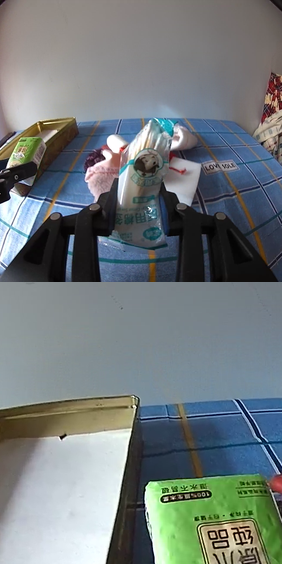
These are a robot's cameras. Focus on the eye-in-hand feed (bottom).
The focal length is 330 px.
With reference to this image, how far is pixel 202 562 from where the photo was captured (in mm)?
89

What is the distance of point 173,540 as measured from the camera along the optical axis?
9.5cm

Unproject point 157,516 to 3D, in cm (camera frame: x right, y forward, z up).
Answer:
(0.5, 10.2, -2.9)

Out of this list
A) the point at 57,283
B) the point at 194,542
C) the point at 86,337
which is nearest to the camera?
the point at 194,542

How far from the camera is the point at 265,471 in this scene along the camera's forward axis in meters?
0.300

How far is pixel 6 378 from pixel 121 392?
0.538ft

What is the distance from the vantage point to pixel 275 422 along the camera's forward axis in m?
0.387

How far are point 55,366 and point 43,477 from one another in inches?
6.66

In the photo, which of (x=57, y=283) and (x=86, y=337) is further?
(x=86, y=337)

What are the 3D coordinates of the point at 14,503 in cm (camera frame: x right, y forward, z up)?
(-12.1, 29.1, -6.8)

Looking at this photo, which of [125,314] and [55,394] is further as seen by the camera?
[55,394]

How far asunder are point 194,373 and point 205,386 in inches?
0.96

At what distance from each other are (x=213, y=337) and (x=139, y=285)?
0.385 feet

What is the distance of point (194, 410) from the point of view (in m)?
0.429

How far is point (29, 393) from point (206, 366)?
243mm

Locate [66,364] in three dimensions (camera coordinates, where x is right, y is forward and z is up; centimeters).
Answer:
(-10.0, 43.3, 7.8)

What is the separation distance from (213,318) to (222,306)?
0.019 metres

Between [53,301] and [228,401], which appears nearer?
[53,301]

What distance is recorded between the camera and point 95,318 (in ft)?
1.338

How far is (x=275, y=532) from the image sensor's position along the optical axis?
0.096 m

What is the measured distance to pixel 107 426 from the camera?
0.380 meters

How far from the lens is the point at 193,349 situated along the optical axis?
1.404ft

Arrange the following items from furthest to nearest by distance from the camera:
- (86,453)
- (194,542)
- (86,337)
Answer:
1. (86,337)
2. (86,453)
3. (194,542)
